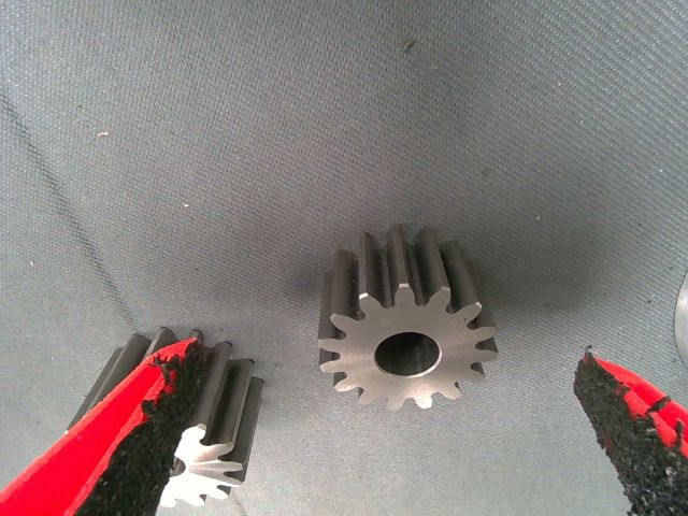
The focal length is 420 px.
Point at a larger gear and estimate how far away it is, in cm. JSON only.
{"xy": [390, 328], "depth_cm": 9.4}
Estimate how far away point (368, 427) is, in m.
0.163
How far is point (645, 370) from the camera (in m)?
0.145
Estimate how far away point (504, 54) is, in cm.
8.6
